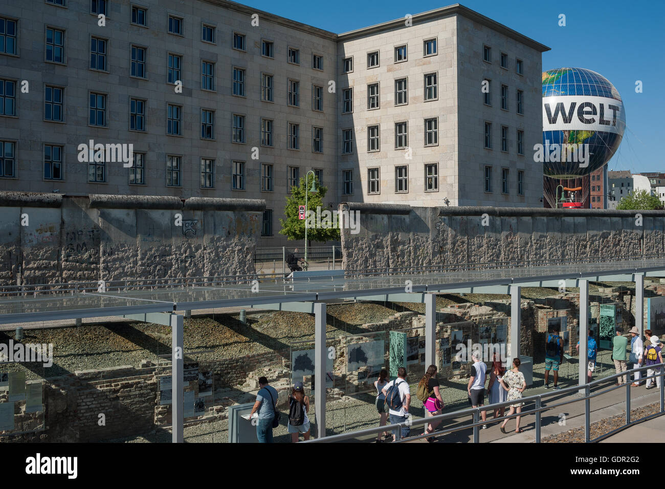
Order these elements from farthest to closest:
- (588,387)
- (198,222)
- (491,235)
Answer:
(491,235) > (198,222) > (588,387)

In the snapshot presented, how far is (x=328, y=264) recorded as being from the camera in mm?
33375

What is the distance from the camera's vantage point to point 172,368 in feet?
38.8

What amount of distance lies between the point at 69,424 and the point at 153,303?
9.87ft

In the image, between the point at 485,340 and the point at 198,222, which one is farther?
the point at 198,222

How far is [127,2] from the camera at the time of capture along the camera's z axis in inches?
1545

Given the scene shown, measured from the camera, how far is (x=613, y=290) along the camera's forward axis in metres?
23.1

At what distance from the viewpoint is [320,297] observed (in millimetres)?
13422

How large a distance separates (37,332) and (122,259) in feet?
23.8

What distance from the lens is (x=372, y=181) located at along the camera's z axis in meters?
50.8

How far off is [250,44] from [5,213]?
30.6 m

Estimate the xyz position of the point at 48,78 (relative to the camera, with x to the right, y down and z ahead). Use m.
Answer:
(-15.41, -8.99, 36.22)

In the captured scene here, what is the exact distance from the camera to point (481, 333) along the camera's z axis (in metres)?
18.2

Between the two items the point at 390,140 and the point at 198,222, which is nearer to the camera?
the point at 198,222

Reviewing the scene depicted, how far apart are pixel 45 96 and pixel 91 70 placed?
3012mm

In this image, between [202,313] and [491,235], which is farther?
[491,235]

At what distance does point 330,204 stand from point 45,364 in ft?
126

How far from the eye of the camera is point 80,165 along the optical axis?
37.8 metres

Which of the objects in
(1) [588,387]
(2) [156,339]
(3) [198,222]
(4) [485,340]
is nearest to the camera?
(1) [588,387]

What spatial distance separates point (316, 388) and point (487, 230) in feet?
72.6

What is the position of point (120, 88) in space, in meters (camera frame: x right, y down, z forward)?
(-12.43, -9.11, 39.16)

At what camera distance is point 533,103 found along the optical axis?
54.0 meters
